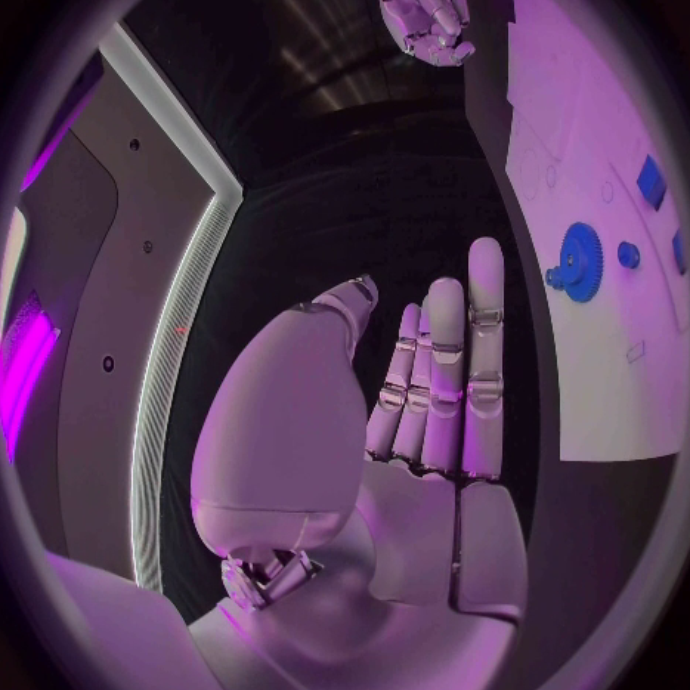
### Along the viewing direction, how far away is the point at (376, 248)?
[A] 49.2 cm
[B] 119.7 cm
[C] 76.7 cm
C

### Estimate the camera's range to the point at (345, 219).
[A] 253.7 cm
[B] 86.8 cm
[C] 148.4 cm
B

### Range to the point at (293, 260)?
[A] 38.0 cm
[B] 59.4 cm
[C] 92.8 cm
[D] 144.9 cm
C

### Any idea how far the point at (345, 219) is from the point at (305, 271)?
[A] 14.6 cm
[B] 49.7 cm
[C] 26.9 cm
C

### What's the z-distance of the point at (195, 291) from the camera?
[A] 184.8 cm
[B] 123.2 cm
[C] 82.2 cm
B

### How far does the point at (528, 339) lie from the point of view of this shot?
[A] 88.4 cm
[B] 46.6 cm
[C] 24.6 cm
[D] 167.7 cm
B

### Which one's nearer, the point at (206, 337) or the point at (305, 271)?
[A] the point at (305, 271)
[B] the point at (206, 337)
A

